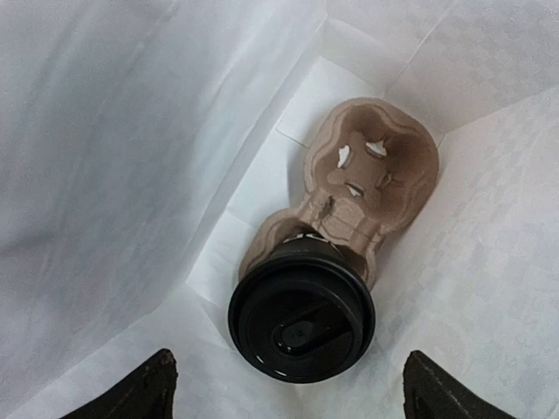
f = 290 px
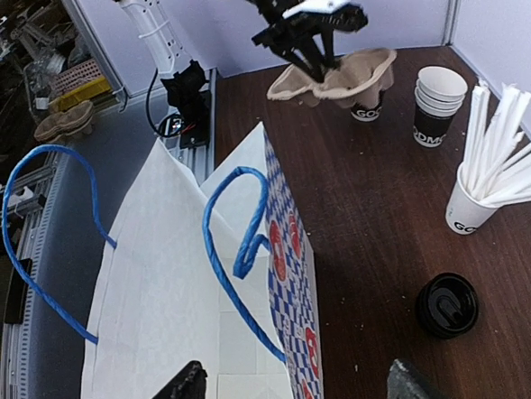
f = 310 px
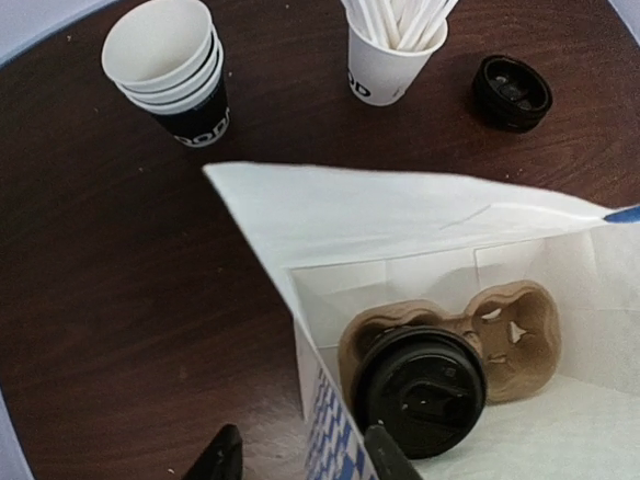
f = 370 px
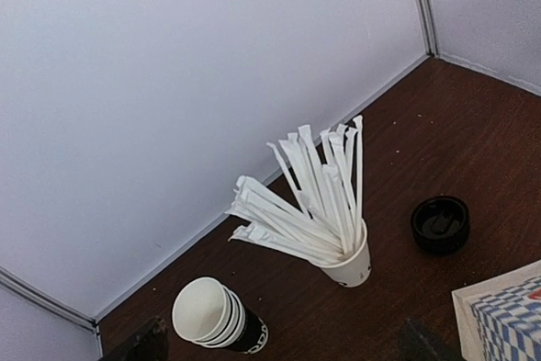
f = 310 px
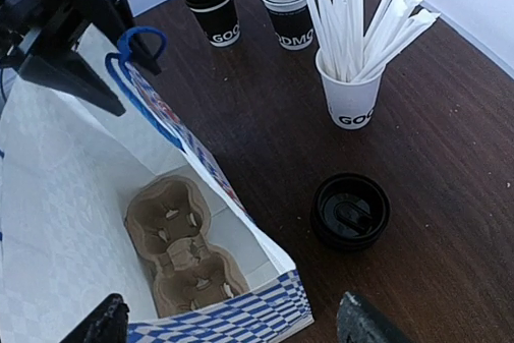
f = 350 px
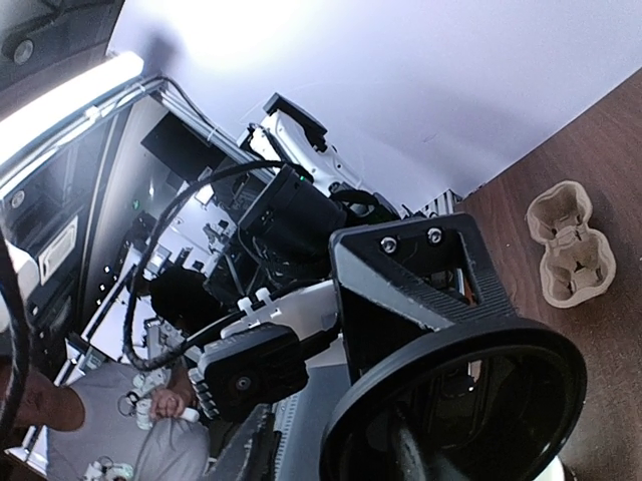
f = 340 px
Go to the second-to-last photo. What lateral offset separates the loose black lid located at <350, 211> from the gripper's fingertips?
Should be 139 mm to the right.
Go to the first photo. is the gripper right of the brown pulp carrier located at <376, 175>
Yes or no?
No.
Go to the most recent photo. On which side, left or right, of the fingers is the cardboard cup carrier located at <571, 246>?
Looks like right.
